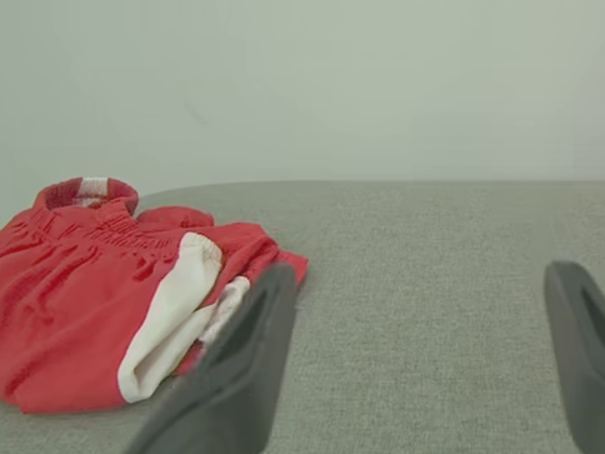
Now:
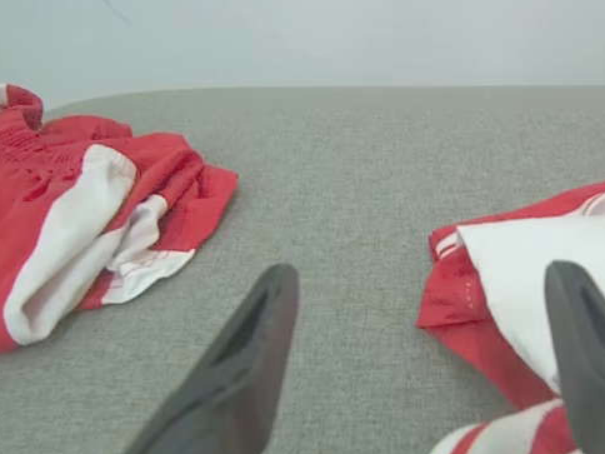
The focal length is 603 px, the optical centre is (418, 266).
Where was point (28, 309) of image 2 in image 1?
[137, 372]
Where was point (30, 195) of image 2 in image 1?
[138, 275]
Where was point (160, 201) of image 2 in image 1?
[244, 282]
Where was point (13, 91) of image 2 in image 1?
[112, 184]
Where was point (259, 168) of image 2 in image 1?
[323, 254]
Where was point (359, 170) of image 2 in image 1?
[412, 257]
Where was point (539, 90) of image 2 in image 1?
[572, 185]
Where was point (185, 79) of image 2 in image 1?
[249, 171]
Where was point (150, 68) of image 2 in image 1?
[219, 161]
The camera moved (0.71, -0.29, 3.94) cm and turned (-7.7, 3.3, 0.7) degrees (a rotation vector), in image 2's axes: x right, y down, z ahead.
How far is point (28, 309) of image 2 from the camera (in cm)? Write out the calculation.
In image 1: (137, 372)
Lens distortion: too large to triangulate
Depth: about 22.8 cm
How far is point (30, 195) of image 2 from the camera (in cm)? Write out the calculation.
In image 1: (138, 275)
Lens distortion: too large to triangulate
Depth: about 26.3 cm
